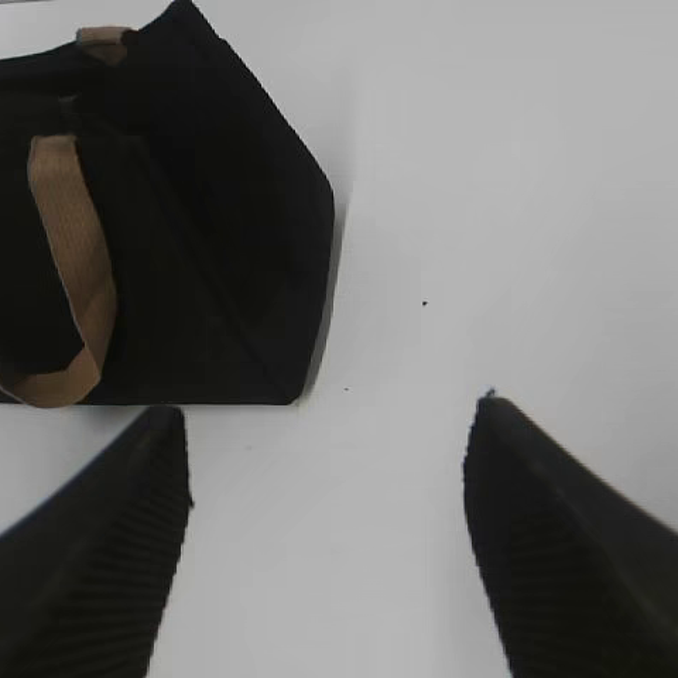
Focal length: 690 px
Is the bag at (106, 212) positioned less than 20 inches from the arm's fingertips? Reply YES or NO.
YES
